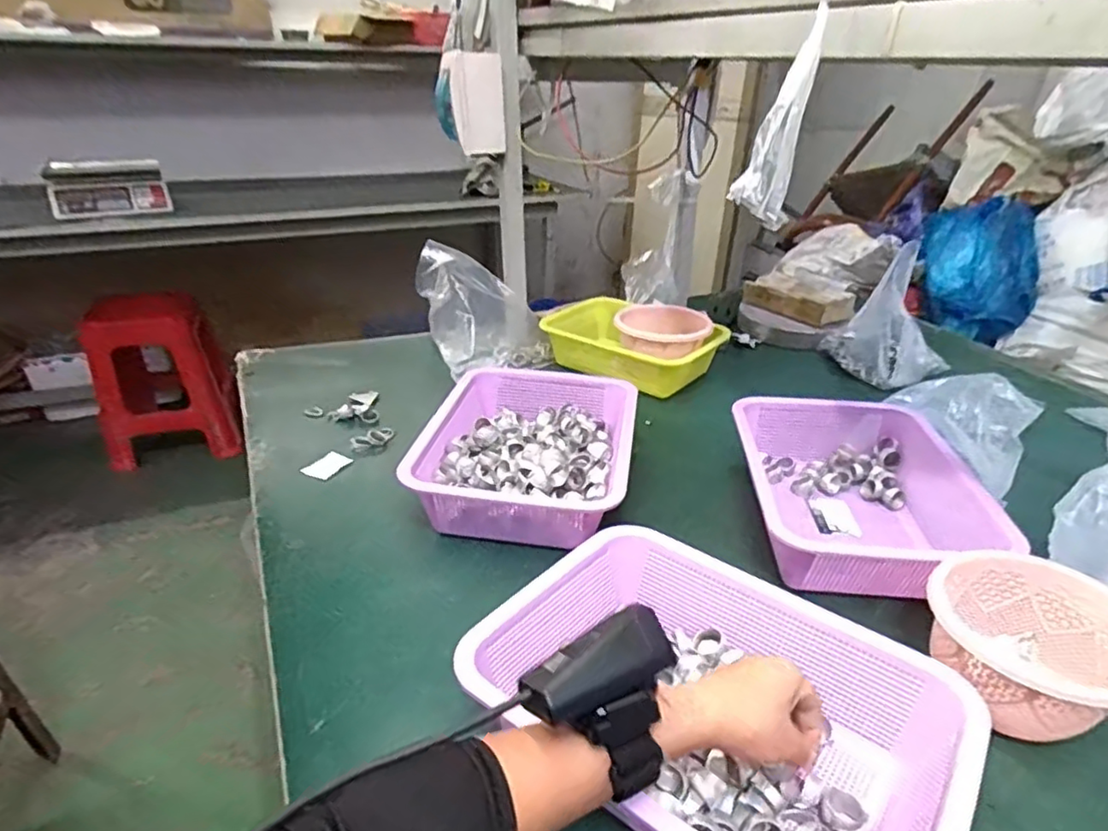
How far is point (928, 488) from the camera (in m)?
0.643
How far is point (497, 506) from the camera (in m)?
0.706
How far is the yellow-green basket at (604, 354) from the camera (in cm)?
103.4
